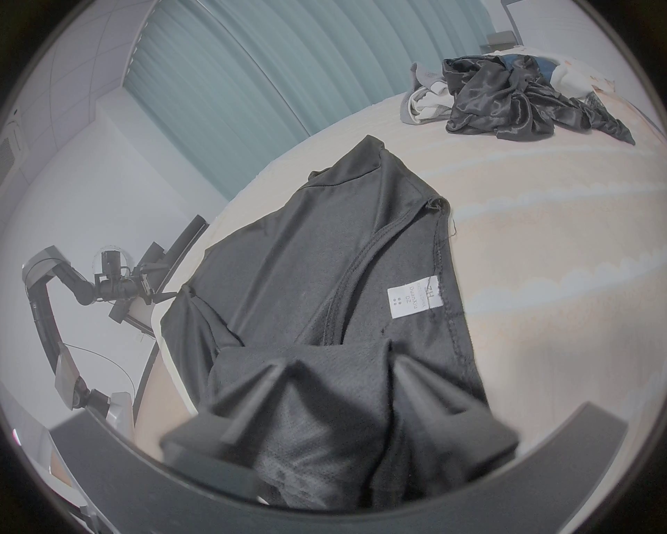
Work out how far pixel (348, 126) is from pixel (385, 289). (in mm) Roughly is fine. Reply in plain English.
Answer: From pixel (348, 126) to pixel (385, 289) it is 807 mm.
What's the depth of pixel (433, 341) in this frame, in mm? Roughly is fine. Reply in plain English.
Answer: The z-distance from the camera to pixel (433, 341) is 82 mm.
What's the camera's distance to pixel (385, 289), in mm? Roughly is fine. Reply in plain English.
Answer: The camera is separated from pixel (385, 289) by 116 mm.
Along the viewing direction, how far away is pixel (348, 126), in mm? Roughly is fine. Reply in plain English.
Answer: Pixel (348, 126) is at a depth of 643 mm.
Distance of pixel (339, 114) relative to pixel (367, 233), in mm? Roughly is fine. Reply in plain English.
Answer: The actual distance between pixel (367, 233) and pixel (339, 114) is close to 1557 mm.
